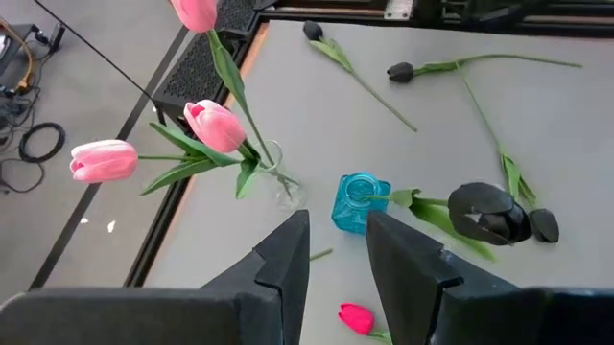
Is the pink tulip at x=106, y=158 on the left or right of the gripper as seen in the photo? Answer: Should be left.
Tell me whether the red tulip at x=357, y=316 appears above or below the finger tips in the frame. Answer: The red tulip at x=357, y=316 appears below the finger tips in the frame.
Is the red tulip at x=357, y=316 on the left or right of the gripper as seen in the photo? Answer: Should be right.
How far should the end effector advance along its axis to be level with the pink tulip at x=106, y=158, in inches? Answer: About 5.1 inches, forward only.
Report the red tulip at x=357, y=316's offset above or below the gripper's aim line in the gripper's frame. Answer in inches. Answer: Go 9.9 inches down.
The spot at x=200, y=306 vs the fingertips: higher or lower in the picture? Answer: The spot at x=200, y=306 is lower in the picture.
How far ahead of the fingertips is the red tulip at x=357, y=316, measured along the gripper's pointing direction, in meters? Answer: 0.216 meters along the approach axis.
